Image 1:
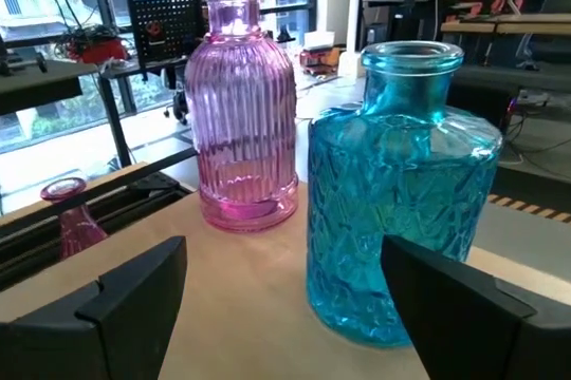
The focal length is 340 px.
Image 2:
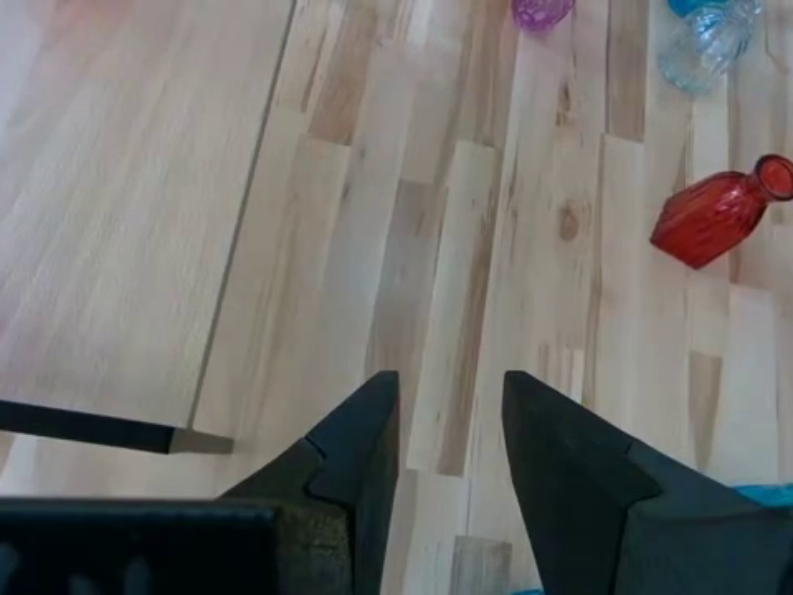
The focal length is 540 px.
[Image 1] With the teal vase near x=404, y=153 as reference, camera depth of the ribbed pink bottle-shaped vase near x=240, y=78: farther.
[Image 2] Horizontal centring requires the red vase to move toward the left.
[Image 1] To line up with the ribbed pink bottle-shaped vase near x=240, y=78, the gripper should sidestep left.
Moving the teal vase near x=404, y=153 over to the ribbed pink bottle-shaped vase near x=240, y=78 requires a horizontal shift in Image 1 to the left.
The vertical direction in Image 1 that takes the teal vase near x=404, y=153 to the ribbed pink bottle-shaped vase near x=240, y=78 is up.
